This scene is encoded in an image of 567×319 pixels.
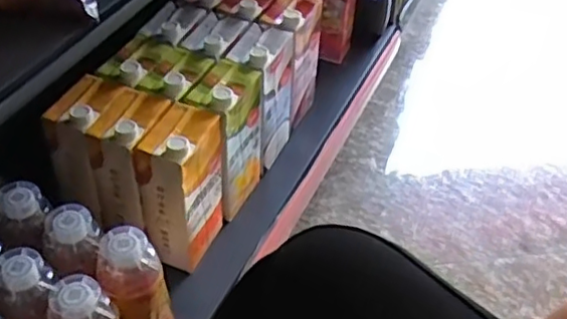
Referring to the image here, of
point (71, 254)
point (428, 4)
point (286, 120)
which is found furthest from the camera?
point (428, 4)

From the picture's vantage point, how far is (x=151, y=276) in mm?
660

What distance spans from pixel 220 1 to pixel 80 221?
0.462m

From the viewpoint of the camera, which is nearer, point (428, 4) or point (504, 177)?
point (504, 177)

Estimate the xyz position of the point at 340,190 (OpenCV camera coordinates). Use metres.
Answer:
(0.106, 0.057, 1.196)

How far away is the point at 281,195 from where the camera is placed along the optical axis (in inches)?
40.45

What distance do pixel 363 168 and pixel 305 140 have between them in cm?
20.4

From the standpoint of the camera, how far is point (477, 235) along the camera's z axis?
1128 mm

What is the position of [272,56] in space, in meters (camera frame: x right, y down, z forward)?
(-0.014, -0.141, 0.881)

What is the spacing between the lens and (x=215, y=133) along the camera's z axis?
0.780m

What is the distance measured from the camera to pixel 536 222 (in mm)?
1162

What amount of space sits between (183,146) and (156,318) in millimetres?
190

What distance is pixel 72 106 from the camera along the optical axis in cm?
76.4

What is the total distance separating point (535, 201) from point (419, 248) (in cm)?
26.2

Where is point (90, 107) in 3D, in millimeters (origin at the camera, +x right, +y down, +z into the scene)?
(-231, -62, 770)

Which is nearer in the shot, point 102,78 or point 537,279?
point 102,78

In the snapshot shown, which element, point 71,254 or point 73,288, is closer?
point 73,288

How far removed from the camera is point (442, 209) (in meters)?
1.169

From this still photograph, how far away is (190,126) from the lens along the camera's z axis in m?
0.766

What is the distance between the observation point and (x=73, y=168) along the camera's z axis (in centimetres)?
81.4

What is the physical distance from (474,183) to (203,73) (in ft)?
2.055

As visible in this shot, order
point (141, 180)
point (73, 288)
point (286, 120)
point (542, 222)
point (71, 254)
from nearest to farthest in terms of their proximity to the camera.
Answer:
point (73, 288), point (71, 254), point (141, 180), point (286, 120), point (542, 222)

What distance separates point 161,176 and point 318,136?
16.72 inches
